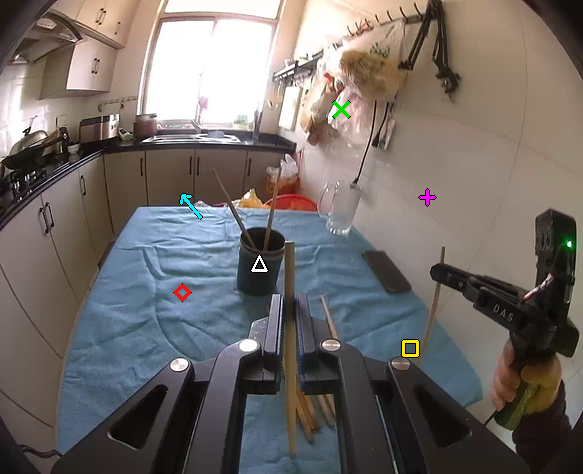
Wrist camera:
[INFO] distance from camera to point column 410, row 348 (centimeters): 34
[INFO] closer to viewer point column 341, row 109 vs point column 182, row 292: point column 182, row 292
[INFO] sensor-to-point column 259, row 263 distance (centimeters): 36
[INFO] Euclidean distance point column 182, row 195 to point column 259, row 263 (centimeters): 139
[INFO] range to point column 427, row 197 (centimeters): 57
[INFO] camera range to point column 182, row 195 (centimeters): 148
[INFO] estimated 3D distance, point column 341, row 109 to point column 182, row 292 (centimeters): 81
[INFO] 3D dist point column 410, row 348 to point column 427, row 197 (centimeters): 45
